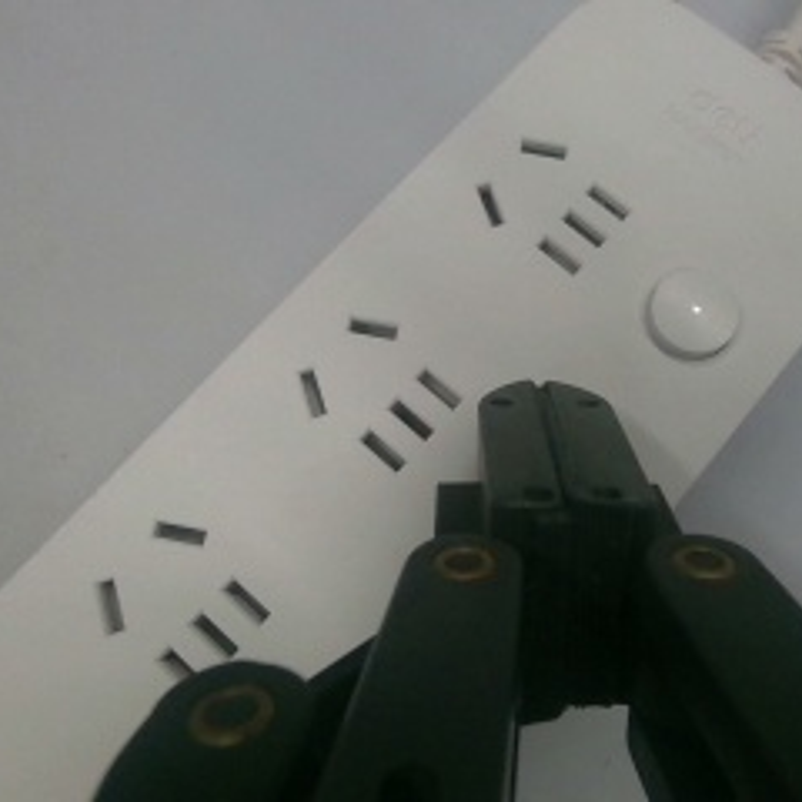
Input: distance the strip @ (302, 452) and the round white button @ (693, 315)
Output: roughly 0.064 m
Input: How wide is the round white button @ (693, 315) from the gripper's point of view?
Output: roughly 0.014 m
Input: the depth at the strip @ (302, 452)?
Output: roughly 0.110 m
